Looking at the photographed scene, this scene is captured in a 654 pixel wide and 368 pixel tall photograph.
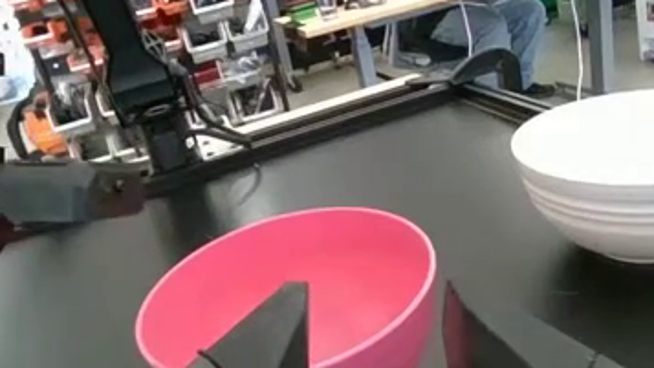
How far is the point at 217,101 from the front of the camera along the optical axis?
222.7cm

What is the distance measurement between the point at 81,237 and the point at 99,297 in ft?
0.51

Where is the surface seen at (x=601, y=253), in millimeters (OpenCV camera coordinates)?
(164, 42, 353)

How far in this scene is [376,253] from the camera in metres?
0.33

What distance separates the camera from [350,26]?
2183 mm

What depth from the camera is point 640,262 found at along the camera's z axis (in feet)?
1.16

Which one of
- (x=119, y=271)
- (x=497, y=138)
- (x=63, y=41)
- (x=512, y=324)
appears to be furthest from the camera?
(x=63, y=41)

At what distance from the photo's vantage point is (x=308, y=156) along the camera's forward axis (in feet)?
2.23

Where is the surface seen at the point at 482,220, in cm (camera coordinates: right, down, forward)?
(11.8, 2.8, 44.9)

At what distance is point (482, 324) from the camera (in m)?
0.08

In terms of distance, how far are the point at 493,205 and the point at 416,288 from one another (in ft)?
0.64

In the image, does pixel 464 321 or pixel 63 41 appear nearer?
pixel 464 321

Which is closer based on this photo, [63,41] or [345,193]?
[345,193]

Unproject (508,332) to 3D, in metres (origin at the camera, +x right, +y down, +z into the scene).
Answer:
(0.025, 0.020, 0.081)

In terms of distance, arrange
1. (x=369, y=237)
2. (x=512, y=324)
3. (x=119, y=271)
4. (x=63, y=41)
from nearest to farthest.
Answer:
(x=512, y=324)
(x=369, y=237)
(x=119, y=271)
(x=63, y=41)

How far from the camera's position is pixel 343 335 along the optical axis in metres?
0.33

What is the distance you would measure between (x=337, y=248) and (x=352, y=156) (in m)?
0.30

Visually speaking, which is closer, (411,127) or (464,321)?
(464,321)

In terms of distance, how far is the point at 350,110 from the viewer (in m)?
0.77

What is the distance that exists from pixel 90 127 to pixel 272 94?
2.230ft

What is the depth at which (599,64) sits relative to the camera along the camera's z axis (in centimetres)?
276.2

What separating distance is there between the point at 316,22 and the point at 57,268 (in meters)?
1.87

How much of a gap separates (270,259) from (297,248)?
0.02m
